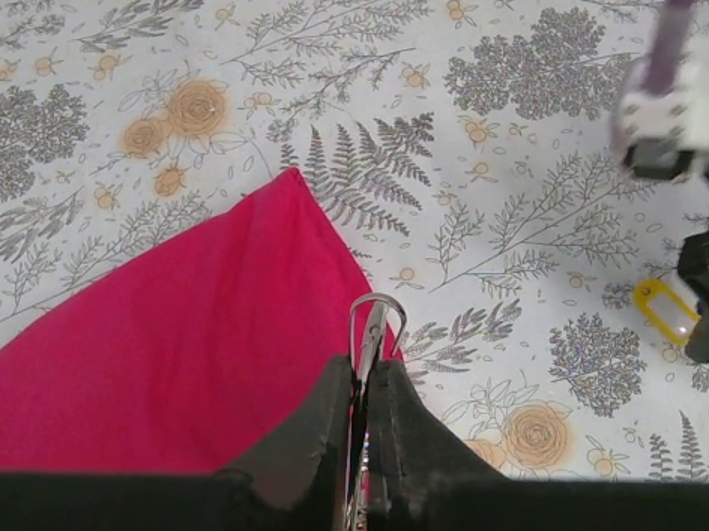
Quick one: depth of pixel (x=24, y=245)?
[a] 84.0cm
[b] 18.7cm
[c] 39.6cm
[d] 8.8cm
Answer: [c]
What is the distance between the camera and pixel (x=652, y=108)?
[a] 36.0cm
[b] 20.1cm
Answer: [b]
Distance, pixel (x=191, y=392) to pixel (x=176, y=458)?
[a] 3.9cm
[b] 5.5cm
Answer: [a]
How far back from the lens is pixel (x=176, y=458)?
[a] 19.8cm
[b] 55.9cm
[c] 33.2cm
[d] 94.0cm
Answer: [c]
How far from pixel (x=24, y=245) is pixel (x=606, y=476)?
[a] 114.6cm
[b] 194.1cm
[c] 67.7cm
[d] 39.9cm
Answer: [d]
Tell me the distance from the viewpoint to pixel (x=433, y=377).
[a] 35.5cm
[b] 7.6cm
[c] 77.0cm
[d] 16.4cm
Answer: [a]
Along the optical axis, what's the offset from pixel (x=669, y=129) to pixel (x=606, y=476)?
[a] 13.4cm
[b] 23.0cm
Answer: [a]
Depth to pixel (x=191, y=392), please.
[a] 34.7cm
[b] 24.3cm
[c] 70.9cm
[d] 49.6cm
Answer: [a]
